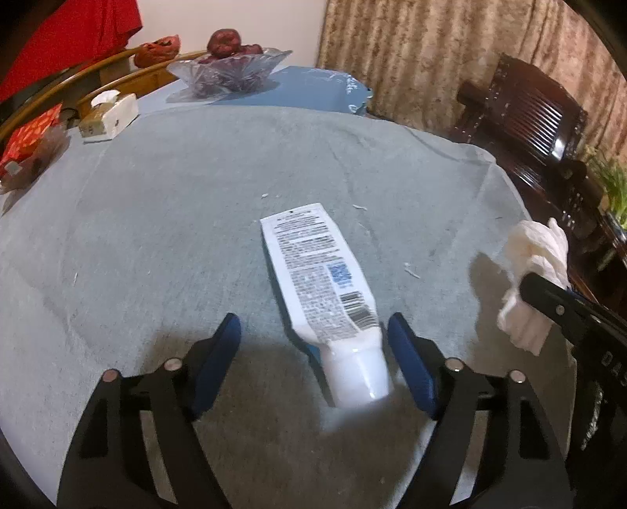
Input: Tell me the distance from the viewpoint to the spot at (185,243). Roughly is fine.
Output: 15 cm
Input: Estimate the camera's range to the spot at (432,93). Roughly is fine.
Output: 139 cm
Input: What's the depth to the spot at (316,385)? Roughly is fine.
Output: 10 cm
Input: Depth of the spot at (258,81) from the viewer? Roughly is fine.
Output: 38 cm
